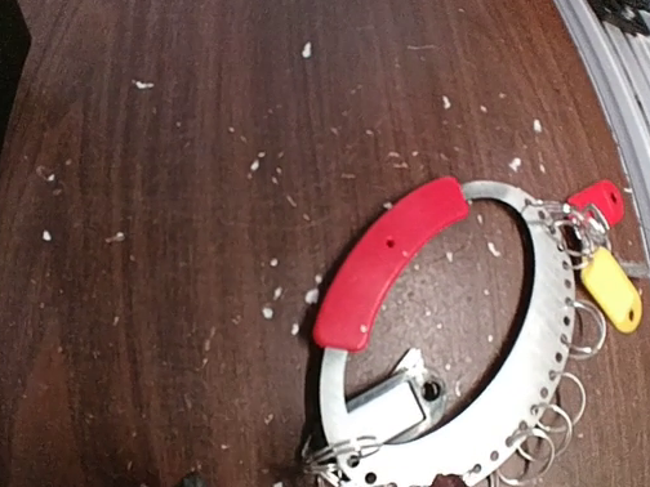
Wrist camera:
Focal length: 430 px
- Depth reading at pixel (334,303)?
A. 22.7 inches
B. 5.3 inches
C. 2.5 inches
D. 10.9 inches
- B
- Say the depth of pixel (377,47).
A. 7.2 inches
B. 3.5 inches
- A
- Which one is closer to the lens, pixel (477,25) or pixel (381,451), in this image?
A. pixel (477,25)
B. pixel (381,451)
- B
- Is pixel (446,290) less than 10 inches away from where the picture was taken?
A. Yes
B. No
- A
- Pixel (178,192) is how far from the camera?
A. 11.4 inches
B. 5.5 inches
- B
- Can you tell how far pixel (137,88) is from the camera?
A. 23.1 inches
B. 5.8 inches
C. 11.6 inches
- B
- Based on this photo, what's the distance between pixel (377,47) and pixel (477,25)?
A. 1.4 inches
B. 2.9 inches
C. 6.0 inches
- B
